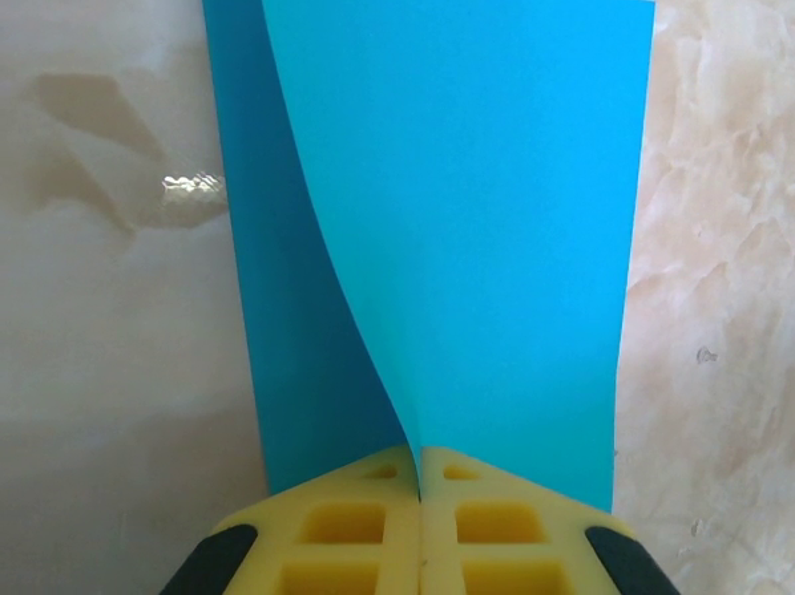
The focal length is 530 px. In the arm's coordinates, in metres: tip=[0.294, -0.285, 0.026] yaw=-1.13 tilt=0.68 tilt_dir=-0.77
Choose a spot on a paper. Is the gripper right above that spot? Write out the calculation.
Paper: at (468, 116)
Going straight down, the gripper lands at: (388, 446)
Offset right in the picture ≈ 0.018 m
Offset up in the picture ≈ 0.062 m
Picture right, in the arm's axes = (cos(yaw), sin(yaw)) = (cos(-1.13), sin(-1.13)) = (0.427, -0.904)
Picture up, in the arm's axes = (-sin(yaw), cos(yaw)) = (0.904, 0.427)
Move = offset right × picture right + offset up × picture up = 0.018 × (0.427, -0.904) + 0.062 × (0.904, 0.427) = (0.064, 0.010) m
New position = tip + move = (0.294, -0.285) + (0.064, 0.010) = (0.358, -0.275) m
Distance to move = √(0.064² + 0.010²) = 0.065 m
Lined up (within 0.02 m)? 0.065 ≥ 0.02, so no
